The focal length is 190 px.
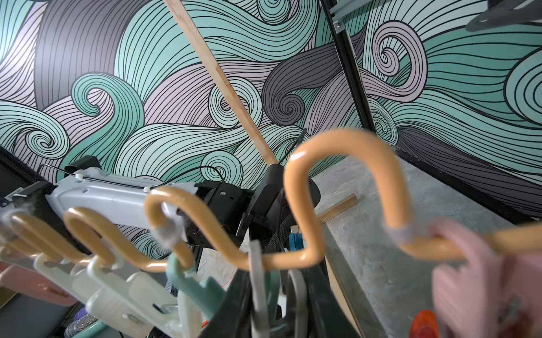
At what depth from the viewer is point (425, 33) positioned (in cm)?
34.5

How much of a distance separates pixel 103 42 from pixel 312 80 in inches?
23.69

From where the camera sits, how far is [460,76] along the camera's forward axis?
0.320m

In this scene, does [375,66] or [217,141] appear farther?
[217,141]

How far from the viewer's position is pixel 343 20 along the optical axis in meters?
0.539

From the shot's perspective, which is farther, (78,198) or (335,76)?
(335,76)

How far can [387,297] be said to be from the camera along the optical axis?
12.61 inches

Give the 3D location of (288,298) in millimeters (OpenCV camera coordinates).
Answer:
(5, 46, 71)

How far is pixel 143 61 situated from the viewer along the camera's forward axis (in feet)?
1.791

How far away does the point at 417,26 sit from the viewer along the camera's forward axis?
1.157 feet

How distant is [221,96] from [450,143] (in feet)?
1.956

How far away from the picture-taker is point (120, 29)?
1.680 ft

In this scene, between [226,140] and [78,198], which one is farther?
[226,140]

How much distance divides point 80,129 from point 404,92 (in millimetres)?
934

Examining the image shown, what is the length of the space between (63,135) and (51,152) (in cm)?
7.6

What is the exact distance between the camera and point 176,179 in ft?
2.271

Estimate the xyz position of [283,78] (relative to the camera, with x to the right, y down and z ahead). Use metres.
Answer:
(0.025, -0.263, 0.605)

